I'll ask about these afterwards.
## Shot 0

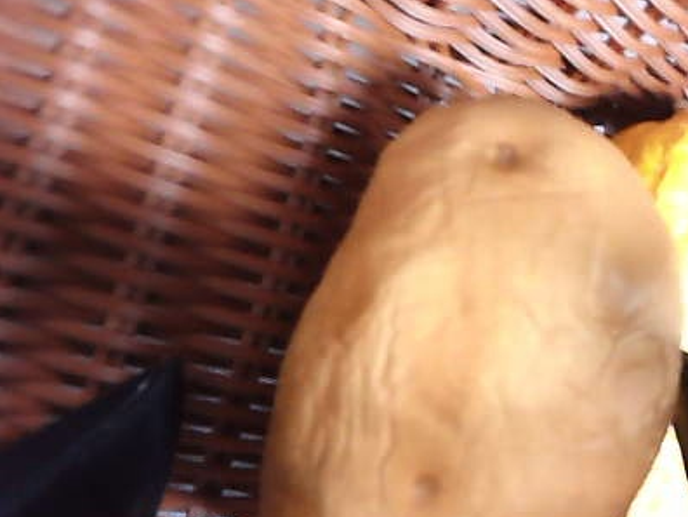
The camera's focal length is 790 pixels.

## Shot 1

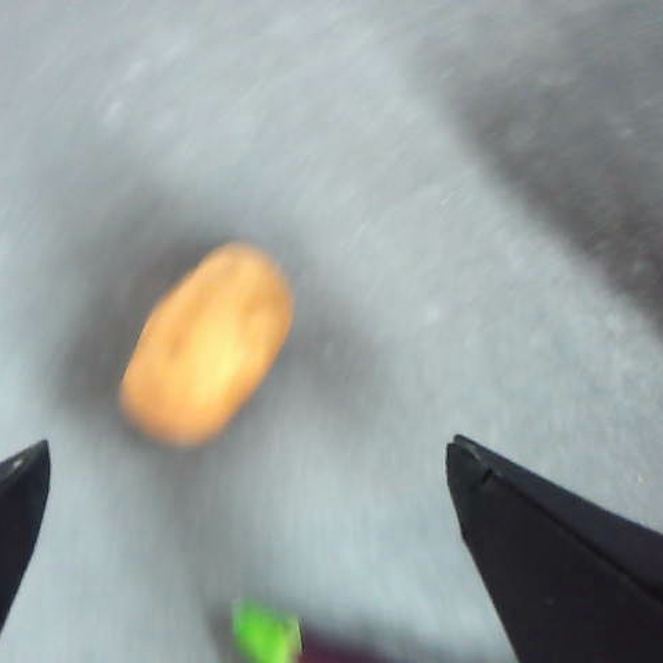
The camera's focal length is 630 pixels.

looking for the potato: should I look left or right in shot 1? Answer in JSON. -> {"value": "left"}
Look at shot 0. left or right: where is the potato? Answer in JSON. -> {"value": "right"}
